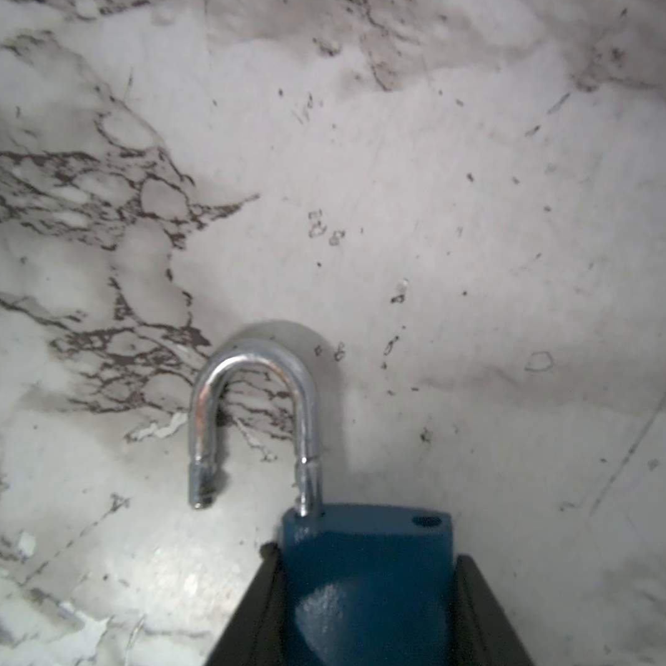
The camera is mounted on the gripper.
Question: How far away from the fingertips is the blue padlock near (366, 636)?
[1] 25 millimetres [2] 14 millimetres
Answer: [2] 14 millimetres

